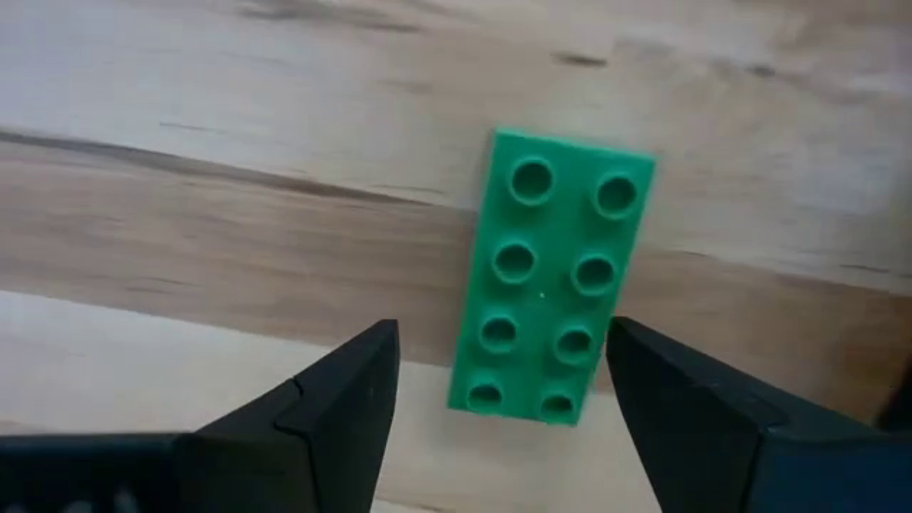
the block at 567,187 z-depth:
96 mm
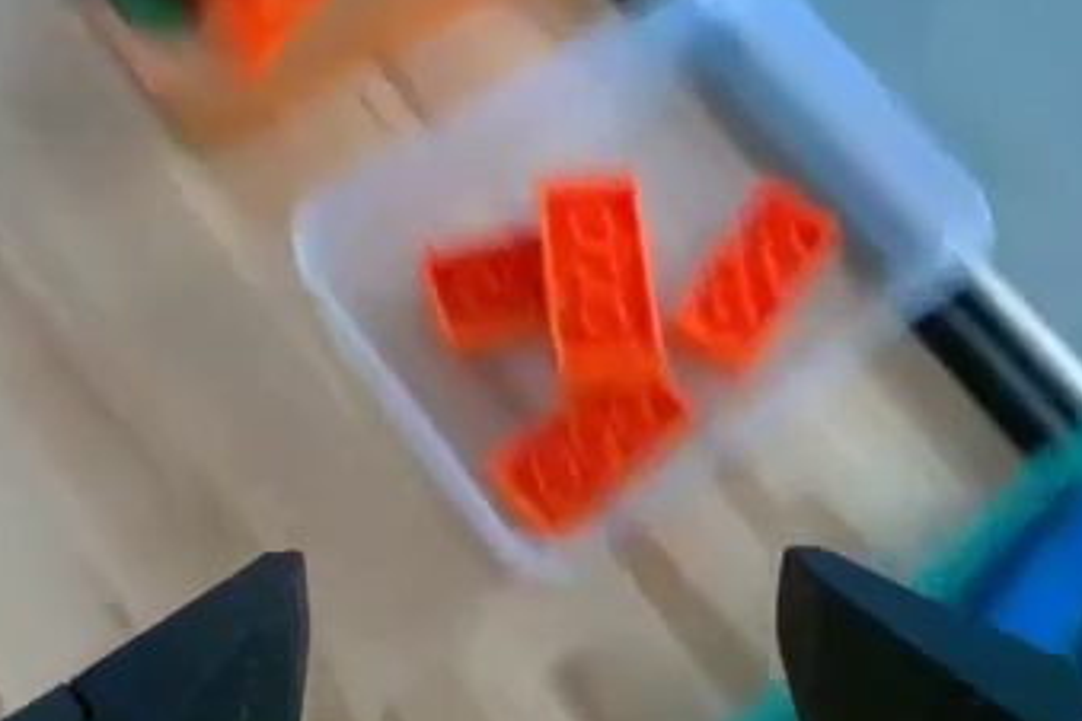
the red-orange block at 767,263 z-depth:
356 mm
